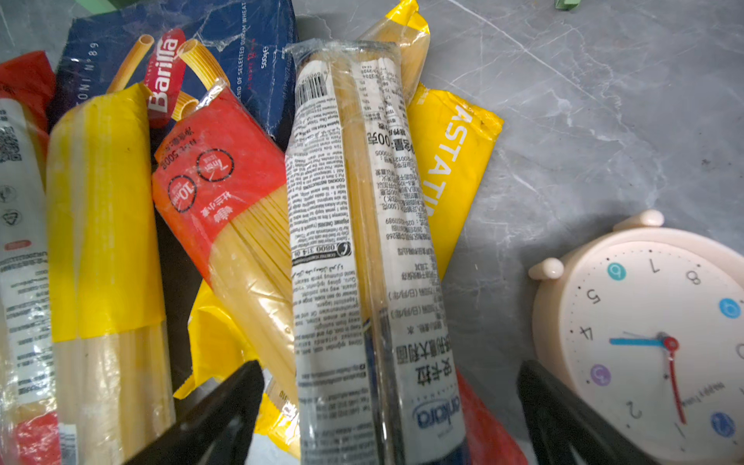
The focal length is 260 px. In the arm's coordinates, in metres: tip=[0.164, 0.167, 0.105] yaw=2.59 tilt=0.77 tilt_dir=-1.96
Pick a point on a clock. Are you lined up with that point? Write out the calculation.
Clock: at (639, 320)
Going straight down, the gripper lands at: (392, 362)
Gap right in the image ≈ 0.136 m
Gap up in the image ≈ 0.012 m
Image right, in the arm's axes = (cos(yaw), sin(yaw)) = (cos(2.59), sin(2.59)) = (-0.852, 0.524)
Image up, in the arm's axes = (-sin(yaw), cos(yaw)) = (-0.524, -0.852)
Move = gap right × image right + gap up × image up = 0.136 × (-0.852, 0.524) + 0.012 × (-0.524, -0.852) = (-0.122, 0.061) m
Goal = tip + move = (0.164, 0.167) + (-0.122, 0.061) = (0.042, 0.228) m
Distance to move = √((-0.122)² + 0.061²) = 0.136 m
Lined up (within 0.02 m)? 0.136 ≥ 0.02, so no
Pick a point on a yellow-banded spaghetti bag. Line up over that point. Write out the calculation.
Yellow-banded spaghetti bag: at (114, 402)
Going straight down, the gripper lands at: (392, 362)
Gap right in the image ≈ -0.159 m
Gap up in the image ≈ -0.025 m
Image right, in the arm's axes = (cos(yaw), sin(yaw)) = (cos(2.59), sin(2.59)) = (-0.852, 0.524)
Image up, in the arm's axes = (-sin(yaw), cos(yaw)) = (-0.524, -0.852)
Move = gap right × image right + gap up × image up = -0.159 × (-0.852, 0.524) + (-0.025) × (-0.524, -0.852) = (0.149, -0.062) m
Goal = tip + move = (0.164, 0.167) + (0.149, -0.062) = (0.313, 0.105) m
Distance to move = √(0.149² + (-0.062)²) = 0.161 m
Lined up before the move (within 0.02 m)? 0.161 ≥ 0.02, so no
